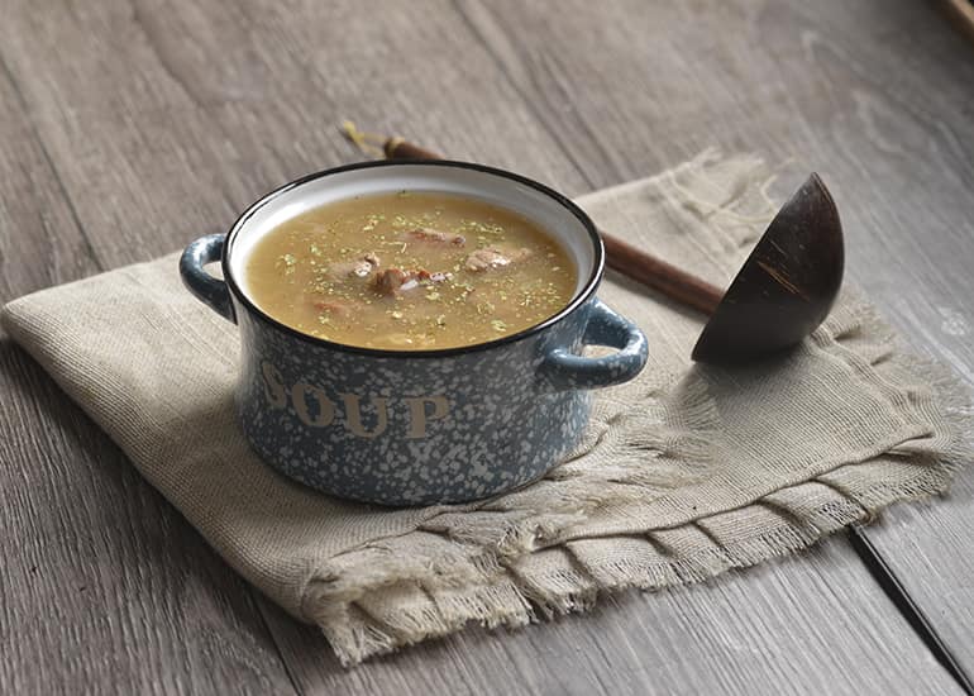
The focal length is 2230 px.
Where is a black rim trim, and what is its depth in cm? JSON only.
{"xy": [418, 353], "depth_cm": 75.1}
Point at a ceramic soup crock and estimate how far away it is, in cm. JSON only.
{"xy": [415, 389], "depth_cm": 76.2}
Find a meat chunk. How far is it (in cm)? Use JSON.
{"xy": [495, 258], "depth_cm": 82.0}
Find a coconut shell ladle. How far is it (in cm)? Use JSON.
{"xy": [759, 284], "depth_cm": 84.5}
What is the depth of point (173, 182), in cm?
99.2
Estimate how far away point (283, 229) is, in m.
0.830
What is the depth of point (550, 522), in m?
0.788
